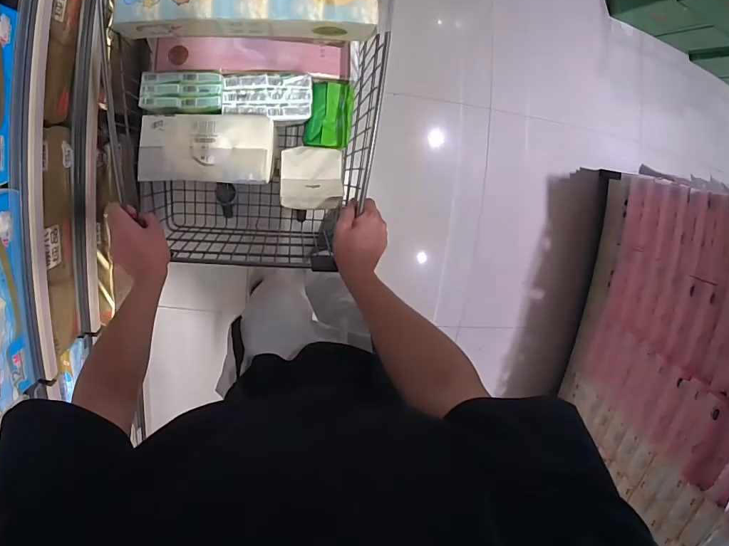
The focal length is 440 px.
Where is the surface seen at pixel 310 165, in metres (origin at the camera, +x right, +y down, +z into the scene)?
(-0.084, -0.173, 0.694)

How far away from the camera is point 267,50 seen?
2.200 ft

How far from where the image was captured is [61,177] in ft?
2.620

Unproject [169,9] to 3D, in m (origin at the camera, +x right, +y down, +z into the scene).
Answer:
(-0.231, -0.337, 0.443)

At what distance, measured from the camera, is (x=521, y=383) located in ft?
5.520

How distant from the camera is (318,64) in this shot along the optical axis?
2.253 ft

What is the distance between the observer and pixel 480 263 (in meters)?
1.573

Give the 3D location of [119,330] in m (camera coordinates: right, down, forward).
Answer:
(-0.276, 0.073, 0.447)

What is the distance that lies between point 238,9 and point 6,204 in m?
0.543

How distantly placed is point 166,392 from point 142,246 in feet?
3.378

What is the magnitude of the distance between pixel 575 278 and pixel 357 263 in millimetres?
1262

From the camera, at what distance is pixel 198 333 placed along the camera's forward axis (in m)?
1.446

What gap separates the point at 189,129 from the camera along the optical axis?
0.604 meters

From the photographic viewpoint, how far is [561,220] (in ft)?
5.026

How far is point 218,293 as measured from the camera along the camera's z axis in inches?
56.29
